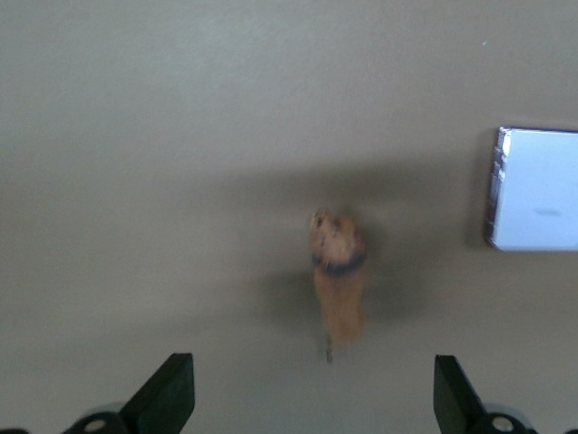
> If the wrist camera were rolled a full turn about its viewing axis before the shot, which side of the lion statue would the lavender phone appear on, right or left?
right
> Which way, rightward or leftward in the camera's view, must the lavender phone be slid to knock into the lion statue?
leftward
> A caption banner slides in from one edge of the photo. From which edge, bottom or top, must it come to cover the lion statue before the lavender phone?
bottom
